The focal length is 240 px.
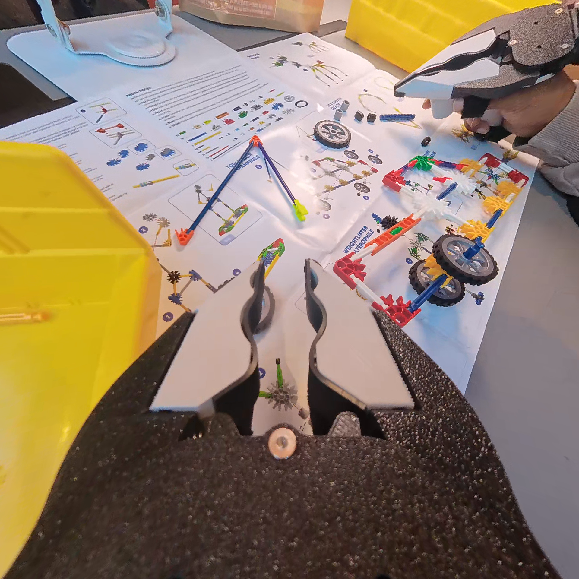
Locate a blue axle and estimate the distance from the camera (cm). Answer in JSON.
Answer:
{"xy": [430, 293], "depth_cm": 17.2}

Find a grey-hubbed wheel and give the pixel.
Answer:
(264, 308)

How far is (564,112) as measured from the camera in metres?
0.268

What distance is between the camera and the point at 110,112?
9.69 inches

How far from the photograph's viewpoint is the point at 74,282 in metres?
0.141

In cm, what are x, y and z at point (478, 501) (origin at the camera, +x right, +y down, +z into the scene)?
(3.7, 4.1, 4.7)

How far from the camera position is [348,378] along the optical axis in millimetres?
71

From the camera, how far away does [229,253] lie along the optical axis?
199 millimetres

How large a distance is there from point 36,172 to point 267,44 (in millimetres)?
445

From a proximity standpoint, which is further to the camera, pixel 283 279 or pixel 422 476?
pixel 283 279

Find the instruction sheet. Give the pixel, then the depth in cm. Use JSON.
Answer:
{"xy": [194, 103], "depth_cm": 27.7}

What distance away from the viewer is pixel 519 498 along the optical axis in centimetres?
15.4

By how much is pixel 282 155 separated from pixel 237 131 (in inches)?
2.36

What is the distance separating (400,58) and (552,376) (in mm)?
516

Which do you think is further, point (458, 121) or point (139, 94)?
point (458, 121)

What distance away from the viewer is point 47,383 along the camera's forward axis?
0.136 meters

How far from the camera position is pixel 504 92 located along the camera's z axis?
255 mm

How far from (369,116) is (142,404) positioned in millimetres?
396

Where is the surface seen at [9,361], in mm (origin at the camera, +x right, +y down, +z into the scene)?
(-159, 41, 138)

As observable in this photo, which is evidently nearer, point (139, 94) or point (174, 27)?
point (139, 94)

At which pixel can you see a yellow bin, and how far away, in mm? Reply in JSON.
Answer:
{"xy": [62, 250], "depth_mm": 122}
